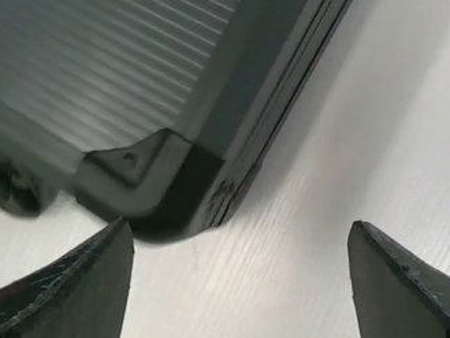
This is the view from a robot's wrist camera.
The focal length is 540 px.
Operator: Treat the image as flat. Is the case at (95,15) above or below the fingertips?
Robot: above
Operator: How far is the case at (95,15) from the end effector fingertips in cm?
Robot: 12.4
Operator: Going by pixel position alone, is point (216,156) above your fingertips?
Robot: yes
